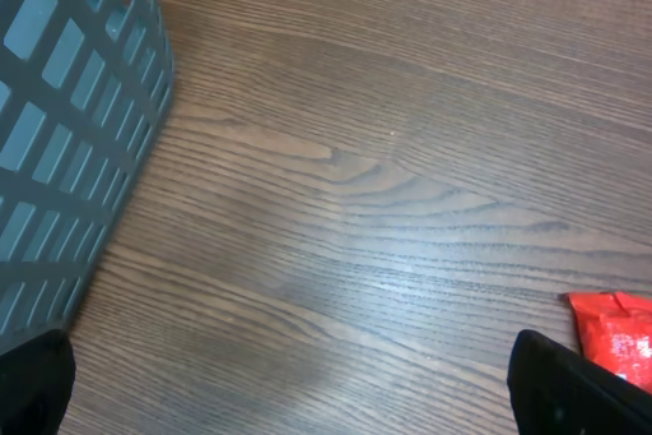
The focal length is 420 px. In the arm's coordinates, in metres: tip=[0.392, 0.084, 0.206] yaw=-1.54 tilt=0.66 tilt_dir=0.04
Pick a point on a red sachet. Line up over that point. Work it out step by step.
Red sachet: at (636, 332)
Spot straight below the gripper: (285, 312)
Offset right in the picture ≈ 0.229 m
Offset up in the picture ≈ -0.008 m
Picture right, in the arm's axes = (cos(yaw), sin(yaw)) = (cos(-1.54), sin(-1.54)) = (0.031, -1.000)
Picture up, in the arm's axes = (-sin(yaw), cos(yaw)) = (1.000, 0.031)
Move = offset right · picture right + offset up · picture up = 0.229 · (0.031, -1.000) + (-0.008) · (1.000, 0.031) = (-0.001, -0.229) m
Target = tip + move = (0.392, 0.084) + (-0.001, -0.229) = (0.391, -0.145) m
Distance to move = √((-0.001)² + (-0.229)²) = 0.229 m
Lined up before the move (within 0.02 m)? 0.229 ≥ 0.02, so no
